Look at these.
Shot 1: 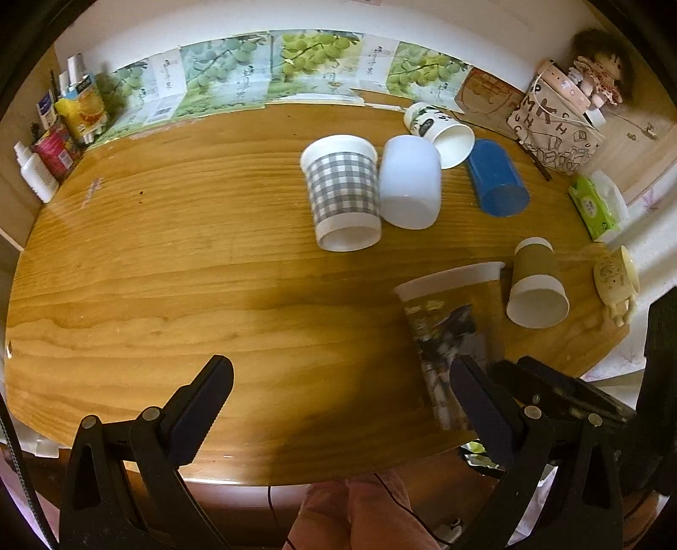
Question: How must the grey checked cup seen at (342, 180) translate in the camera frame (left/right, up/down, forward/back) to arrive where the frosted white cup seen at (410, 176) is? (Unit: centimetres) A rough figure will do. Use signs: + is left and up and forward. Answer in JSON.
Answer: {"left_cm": -6, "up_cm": 2, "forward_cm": 3}

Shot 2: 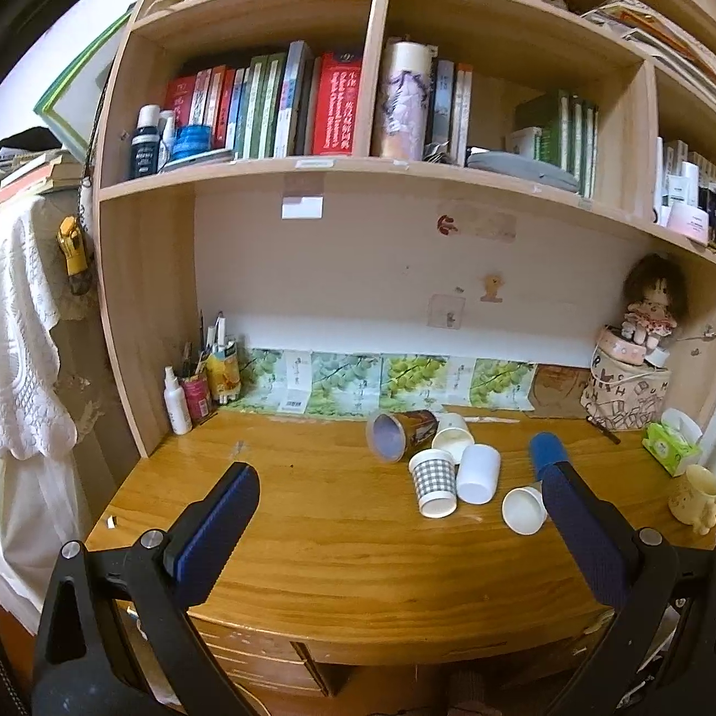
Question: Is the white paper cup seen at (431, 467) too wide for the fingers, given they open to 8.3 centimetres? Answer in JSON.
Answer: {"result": false}

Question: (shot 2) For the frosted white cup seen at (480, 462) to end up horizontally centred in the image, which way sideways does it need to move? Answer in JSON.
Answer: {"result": "left"}

